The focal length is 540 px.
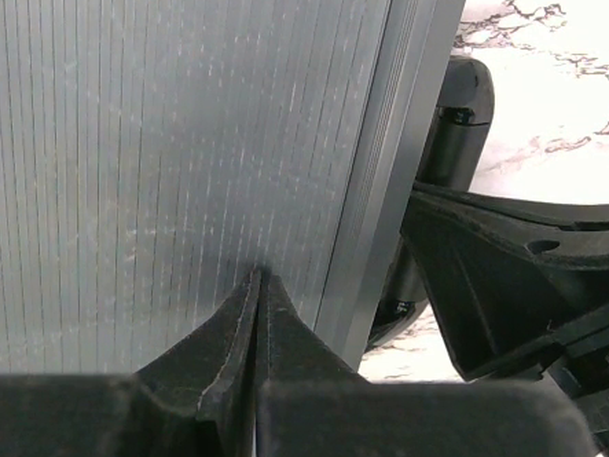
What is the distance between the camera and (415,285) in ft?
0.84

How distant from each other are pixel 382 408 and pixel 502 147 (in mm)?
238

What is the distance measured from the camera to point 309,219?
0.470ft

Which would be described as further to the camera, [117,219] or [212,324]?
[117,219]

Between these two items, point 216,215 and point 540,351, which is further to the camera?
point 540,351

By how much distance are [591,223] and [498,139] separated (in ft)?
0.30

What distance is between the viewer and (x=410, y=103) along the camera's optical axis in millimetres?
132

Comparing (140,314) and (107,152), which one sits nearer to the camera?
(107,152)

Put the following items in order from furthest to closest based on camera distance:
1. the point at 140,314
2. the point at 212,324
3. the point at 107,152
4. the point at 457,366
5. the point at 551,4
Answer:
the point at 551,4, the point at 457,366, the point at 140,314, the point at 107,152, the point at 212,324

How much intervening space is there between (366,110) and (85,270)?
0.09 m

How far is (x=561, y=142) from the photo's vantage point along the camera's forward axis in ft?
0.83

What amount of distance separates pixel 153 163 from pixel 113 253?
29mm

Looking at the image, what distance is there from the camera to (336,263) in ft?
0.49

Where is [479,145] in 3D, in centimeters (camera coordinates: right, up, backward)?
(7.2, 3.5, -22.6)

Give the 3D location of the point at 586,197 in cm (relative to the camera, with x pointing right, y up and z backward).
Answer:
(13.8, 1.5, -26.8)

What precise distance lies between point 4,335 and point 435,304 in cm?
15.0

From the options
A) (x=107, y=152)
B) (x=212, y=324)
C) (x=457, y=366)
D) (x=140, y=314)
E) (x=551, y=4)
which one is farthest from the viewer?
(x=551, y=4)

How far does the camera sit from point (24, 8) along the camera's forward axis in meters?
0.11

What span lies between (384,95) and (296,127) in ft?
0.07

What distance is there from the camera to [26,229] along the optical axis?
13.7 centimetres

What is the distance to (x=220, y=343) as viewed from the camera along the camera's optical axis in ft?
0.31

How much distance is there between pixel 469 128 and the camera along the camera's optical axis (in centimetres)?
22.0

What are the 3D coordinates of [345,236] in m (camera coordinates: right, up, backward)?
(0.011, -0.002, -0.147)
